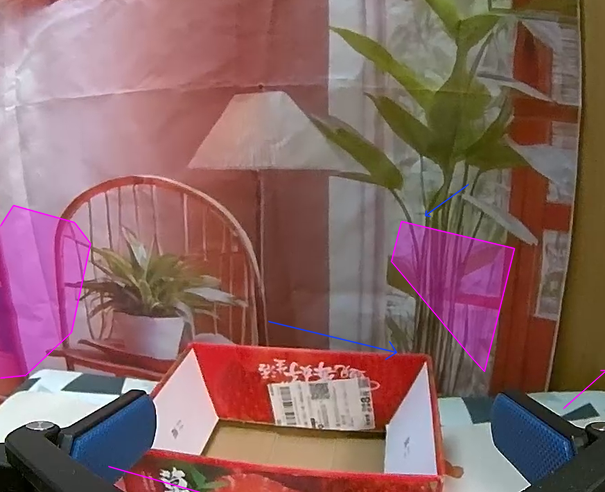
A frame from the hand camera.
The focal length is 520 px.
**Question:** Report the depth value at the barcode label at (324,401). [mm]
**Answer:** 631 mm.

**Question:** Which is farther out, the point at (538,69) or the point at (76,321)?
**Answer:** My answer is the point at (76,321).

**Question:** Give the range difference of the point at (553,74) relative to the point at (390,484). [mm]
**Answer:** Estimated 299 mm.

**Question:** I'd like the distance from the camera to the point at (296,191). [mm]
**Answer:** The depth is 809 mm.

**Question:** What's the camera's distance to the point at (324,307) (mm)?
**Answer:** The point at (324,307) sits about 859 mm away.

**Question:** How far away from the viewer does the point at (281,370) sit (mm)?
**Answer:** I'd estimate 632 mm.

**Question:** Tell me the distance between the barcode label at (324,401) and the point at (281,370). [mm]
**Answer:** I'd say 68 mm.

